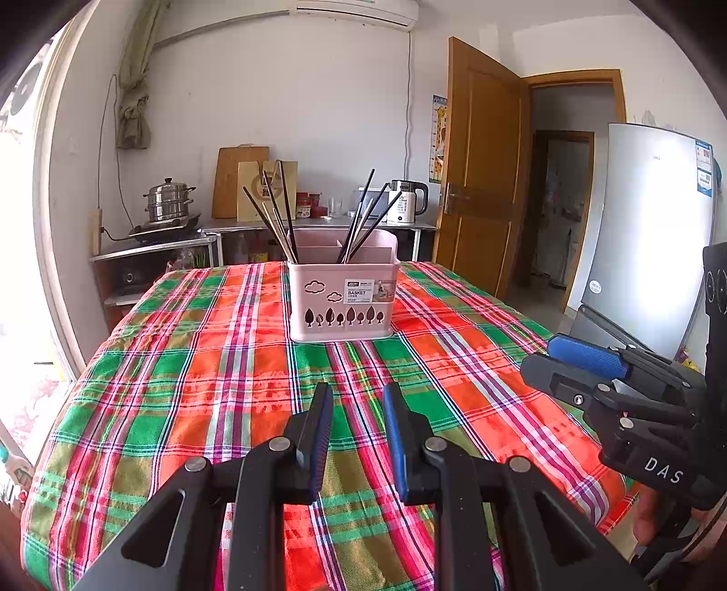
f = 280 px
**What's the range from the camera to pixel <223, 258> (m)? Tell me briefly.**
Somewhere near 1.20 metres.

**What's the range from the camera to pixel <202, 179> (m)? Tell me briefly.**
Somewhere near 1.33 metres.

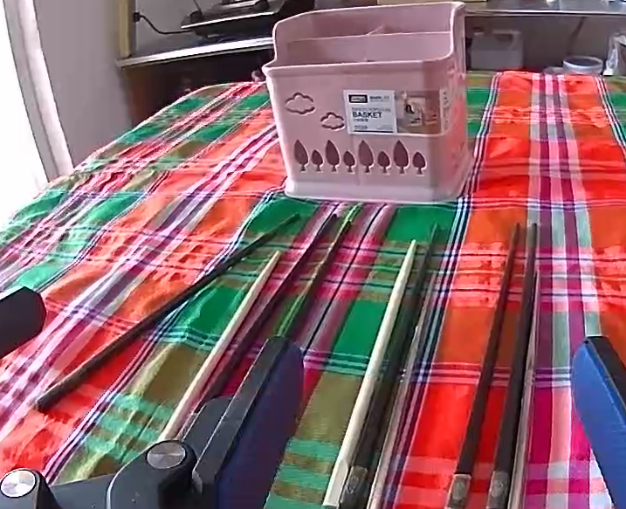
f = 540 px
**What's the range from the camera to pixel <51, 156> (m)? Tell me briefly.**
Somewhere near 1.50 metres.

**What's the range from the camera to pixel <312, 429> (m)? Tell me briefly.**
Somewhere near 0.24 metres.

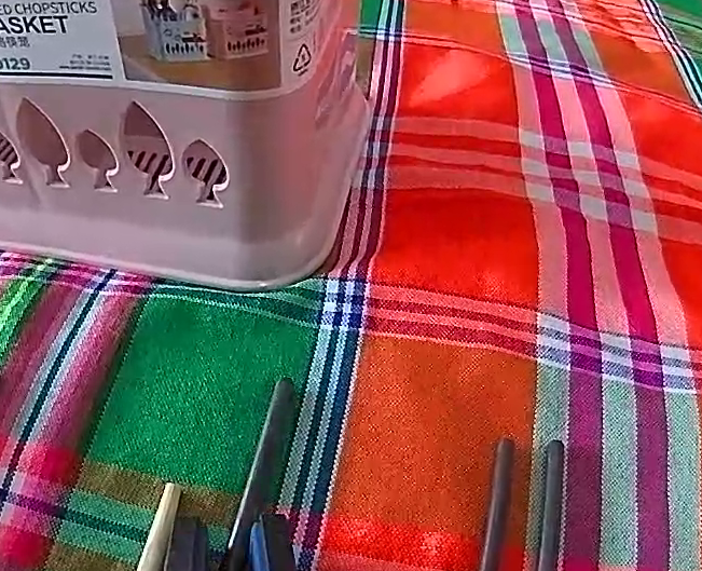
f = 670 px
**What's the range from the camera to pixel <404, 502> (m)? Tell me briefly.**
Somewhere near 0.13 metres.

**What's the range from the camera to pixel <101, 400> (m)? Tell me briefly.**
Somewhere near 0.14 metres.

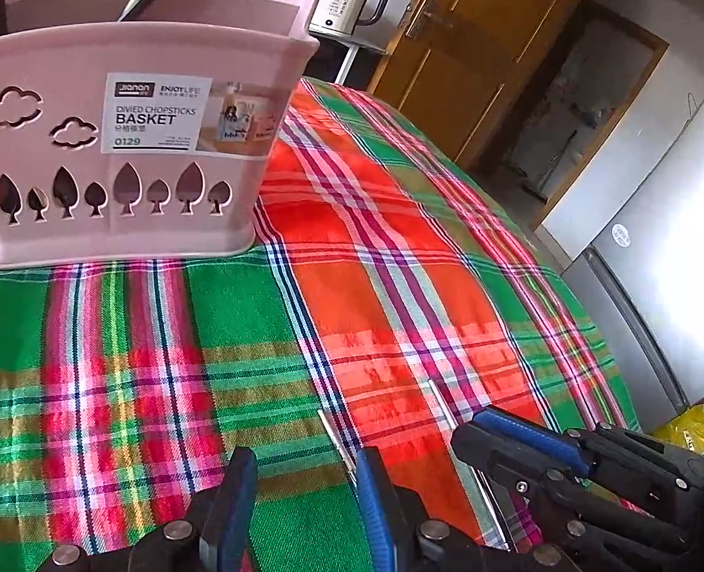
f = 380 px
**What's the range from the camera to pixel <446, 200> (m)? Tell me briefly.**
Somewhere near 0.34 metres.

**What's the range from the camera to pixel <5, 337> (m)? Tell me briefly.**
Somewhere near 0.10 metres.

